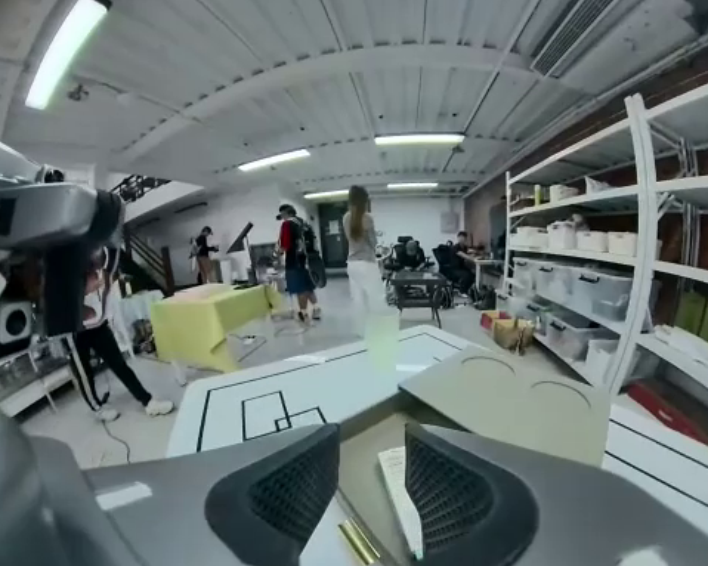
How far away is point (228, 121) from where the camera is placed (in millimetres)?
2554

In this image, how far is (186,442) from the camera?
8.73 inches

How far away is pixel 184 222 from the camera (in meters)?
5.344

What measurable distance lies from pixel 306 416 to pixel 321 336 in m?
2.445

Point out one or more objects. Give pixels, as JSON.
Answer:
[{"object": "small brass-coloured clasp", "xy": [354, 541]}]

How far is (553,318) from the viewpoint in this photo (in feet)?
4.695

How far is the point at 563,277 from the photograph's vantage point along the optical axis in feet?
4.493

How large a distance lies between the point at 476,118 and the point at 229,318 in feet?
12.787

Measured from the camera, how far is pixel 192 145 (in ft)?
9.499

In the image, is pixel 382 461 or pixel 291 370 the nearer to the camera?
pixel 382 461

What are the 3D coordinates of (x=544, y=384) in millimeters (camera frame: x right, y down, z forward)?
(261, 133, 224)

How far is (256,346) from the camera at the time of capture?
237.2 cm

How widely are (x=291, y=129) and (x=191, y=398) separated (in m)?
3.807

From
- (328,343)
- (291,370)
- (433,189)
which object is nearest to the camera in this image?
(291,370)

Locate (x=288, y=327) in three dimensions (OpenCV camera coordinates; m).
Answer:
(-0.899, 0.597, 2.983)

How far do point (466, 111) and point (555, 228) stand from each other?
208.7 cm

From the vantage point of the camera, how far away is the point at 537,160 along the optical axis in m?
2.560

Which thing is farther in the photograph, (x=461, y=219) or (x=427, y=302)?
(x=461, y=219)
